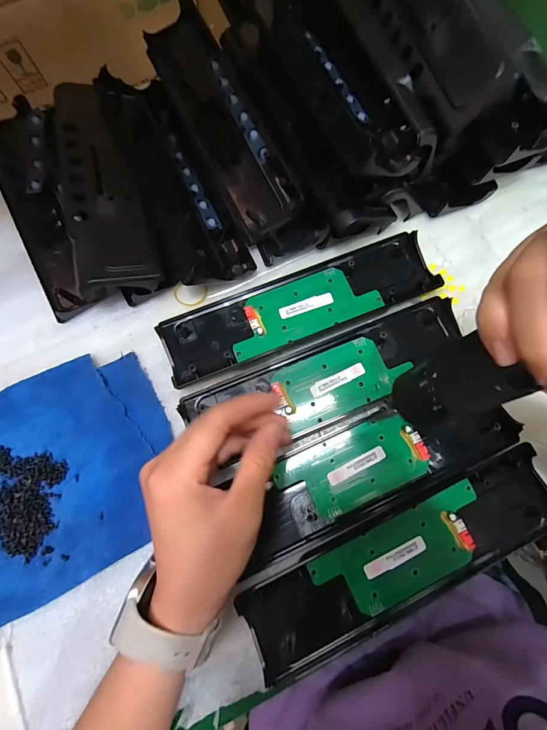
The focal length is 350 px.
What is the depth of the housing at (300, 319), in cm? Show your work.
Edges: (169, 355), (423, 259)
True size ≈ 24.7 cm
Apparent size = √((423 - 169)² + (355 - 259)²) = 272 px
Depth = focal length · true size / apparent size = 350 · 24.7 / 272 = 31.8 cm
